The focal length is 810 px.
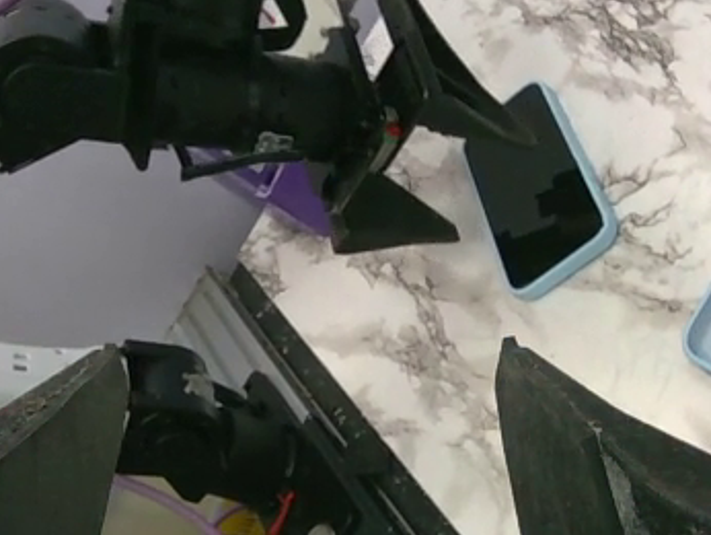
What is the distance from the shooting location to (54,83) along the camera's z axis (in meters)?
0.36

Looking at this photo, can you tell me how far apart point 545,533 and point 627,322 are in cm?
33.4

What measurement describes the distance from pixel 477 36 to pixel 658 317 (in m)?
0.31

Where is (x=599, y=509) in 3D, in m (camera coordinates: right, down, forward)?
(0.027, 0.027, 0.091)

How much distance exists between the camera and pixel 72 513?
4.65 inches

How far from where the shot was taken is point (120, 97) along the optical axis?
376 mm

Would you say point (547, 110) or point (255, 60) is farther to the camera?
point (547, 110)

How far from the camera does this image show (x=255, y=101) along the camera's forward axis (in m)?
0.40

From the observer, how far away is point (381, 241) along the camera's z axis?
0.49 m

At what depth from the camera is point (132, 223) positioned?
78.6 cm

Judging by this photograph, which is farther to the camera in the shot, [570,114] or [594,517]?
[570,114]

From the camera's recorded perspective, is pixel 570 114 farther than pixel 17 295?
No

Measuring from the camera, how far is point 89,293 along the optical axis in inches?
31.25

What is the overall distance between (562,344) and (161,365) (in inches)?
10.03

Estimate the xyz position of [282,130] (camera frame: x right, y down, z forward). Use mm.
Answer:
(-38, -71, 420)

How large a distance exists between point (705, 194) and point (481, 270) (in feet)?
0.49

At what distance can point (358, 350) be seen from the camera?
59.3cm

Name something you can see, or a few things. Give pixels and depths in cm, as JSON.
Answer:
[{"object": "phone", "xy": [539, 194], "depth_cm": 49.9}]
